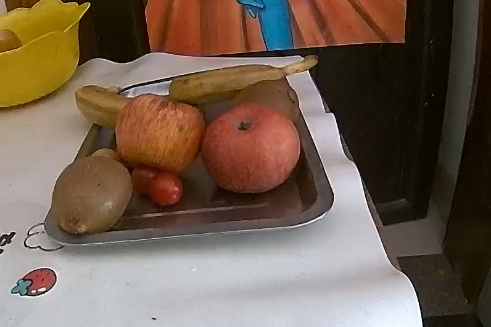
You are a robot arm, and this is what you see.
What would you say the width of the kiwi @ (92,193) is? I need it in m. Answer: 0.056
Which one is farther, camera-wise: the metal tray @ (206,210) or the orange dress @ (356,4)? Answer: orange dress
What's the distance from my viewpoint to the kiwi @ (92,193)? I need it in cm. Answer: 30.8
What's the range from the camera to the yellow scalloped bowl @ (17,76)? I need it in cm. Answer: 52.6
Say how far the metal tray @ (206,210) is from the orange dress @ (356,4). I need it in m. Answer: 0.824
